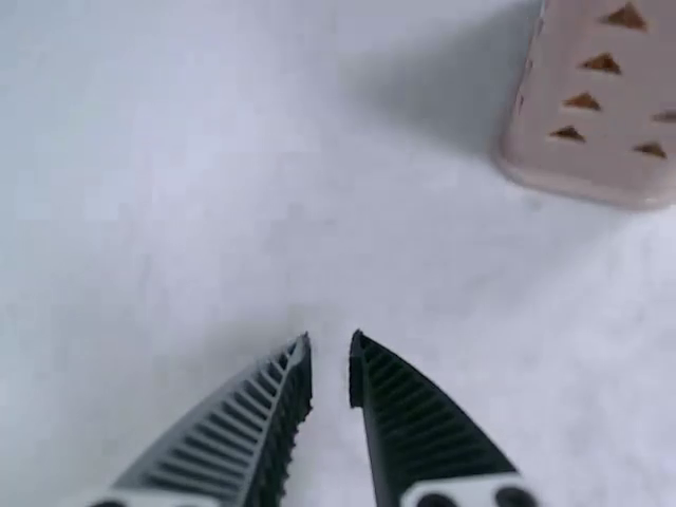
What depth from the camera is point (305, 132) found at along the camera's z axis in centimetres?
21.9

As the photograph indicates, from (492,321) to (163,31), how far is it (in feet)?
0.78

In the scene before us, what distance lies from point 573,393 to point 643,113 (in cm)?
9.0

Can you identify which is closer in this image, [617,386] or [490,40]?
[617,386]

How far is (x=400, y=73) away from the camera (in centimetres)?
22.8

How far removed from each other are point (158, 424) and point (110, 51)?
21.0 centimetres

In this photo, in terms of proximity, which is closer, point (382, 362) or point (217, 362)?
point (382, 362)

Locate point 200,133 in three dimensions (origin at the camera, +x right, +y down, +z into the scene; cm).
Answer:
(-6.5, -5.7, 22.7)

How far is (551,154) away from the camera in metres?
0.18

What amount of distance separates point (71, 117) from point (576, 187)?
0.784ft

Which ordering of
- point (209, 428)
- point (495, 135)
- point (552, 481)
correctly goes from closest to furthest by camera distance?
point (209, 428) < point (552, 481) < point (495, 135)

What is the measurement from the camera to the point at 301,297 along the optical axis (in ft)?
0.60

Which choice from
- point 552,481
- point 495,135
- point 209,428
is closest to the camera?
point 209,428

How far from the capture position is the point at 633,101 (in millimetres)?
146

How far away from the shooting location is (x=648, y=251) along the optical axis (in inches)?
6.75

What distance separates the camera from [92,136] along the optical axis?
235 millimetres

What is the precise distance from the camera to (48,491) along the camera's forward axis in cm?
16.2

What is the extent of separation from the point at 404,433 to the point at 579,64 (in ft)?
0.39

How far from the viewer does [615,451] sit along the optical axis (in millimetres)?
145

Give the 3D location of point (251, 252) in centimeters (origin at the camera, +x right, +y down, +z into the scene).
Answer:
(-3.5, -0.1, 19.4)

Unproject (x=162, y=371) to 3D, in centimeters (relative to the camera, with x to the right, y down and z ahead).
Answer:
(-6.5, 4.3, 17.6)

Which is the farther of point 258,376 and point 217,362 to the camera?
point 217,362

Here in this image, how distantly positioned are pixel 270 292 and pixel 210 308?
24 mm
